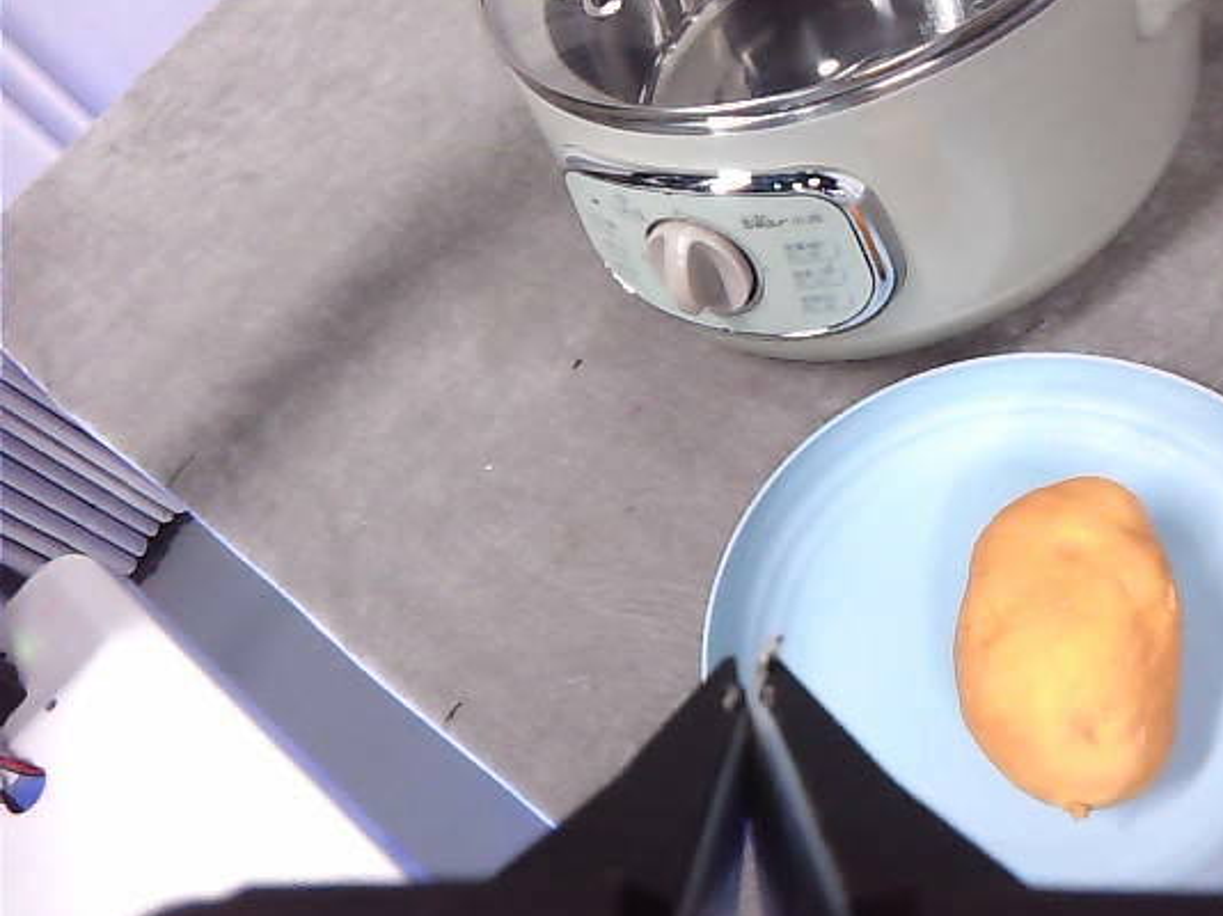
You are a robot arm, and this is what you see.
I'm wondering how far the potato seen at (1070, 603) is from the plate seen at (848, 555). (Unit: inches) ~4.0 inches
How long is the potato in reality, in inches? ~3.5 inches
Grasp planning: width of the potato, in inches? ~2.3 inches
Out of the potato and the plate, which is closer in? the potato
